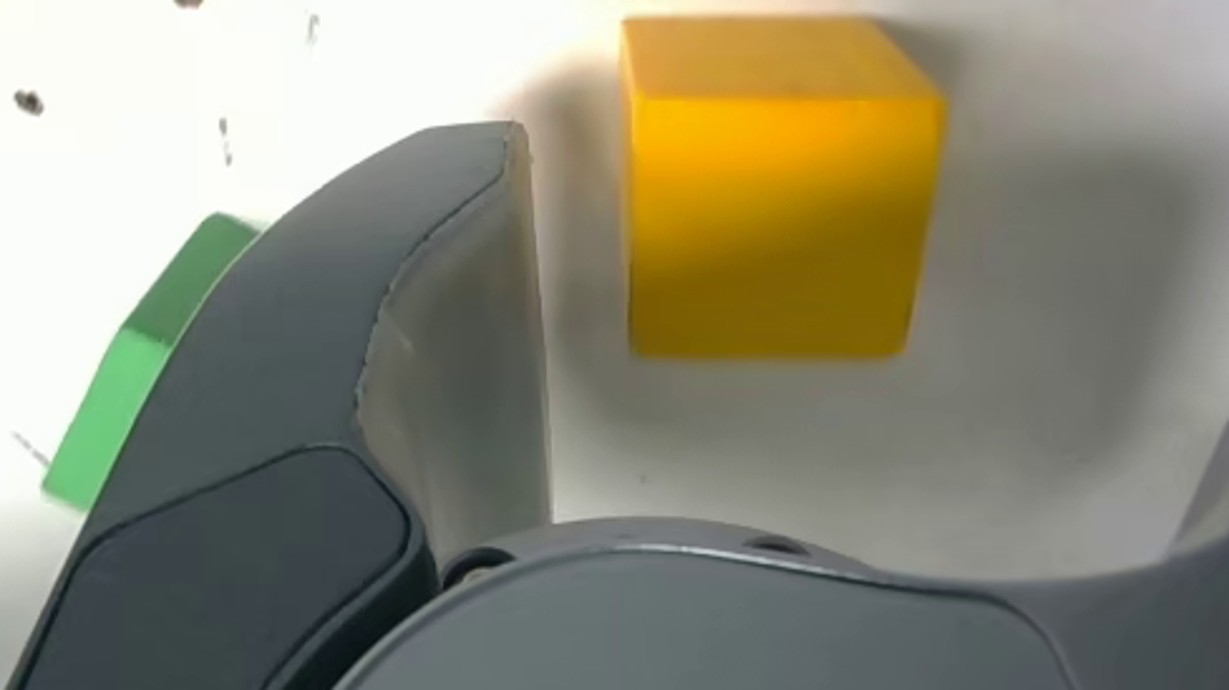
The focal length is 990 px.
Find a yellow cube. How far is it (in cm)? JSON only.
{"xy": [784, 139], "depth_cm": 12.5}
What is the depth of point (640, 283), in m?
0.134
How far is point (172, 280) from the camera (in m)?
0.164
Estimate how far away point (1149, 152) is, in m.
0.164
